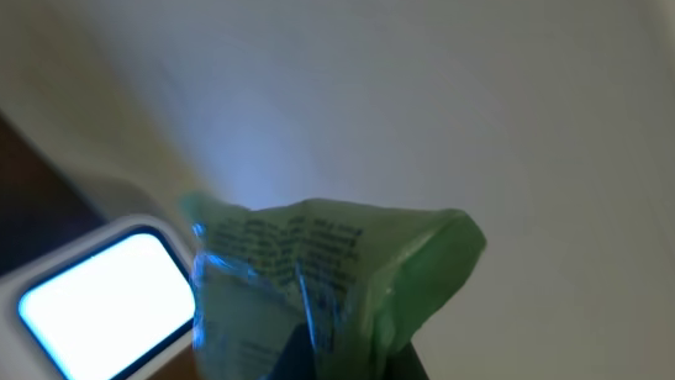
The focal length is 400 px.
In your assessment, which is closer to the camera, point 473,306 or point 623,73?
point 623,73

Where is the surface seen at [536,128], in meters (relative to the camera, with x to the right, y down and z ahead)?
(0.093, -0.029, 0.187)

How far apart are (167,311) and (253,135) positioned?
12.0cm

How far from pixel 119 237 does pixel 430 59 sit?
0.661 ft

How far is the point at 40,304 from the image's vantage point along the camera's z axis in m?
0.207

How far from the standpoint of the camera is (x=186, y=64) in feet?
0.748

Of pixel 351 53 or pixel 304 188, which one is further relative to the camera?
pixel 304 188

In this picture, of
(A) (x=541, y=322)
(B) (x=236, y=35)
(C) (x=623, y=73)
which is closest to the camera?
(C) (x=623, y=73)

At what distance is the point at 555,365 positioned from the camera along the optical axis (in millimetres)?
251

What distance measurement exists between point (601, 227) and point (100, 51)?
296 millimetres

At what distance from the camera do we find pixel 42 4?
0.238 meters

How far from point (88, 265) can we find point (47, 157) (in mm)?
126

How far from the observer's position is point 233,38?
21.2 cm

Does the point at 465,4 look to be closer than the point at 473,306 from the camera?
Yes

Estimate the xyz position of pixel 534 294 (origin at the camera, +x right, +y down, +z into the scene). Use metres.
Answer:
(0.116, 0.061, 0.230)

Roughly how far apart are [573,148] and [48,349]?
0.279 m

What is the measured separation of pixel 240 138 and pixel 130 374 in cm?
14.8

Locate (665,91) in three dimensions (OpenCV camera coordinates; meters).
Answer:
(0.136, -0.041, 0.163)

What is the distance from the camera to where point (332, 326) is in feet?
0.255

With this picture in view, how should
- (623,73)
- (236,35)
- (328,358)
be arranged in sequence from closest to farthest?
(328,358) < (623,73) < (236,35)

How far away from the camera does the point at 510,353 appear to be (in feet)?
0.845

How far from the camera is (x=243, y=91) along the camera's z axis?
0.740 feet

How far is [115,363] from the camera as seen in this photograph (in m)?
0.220
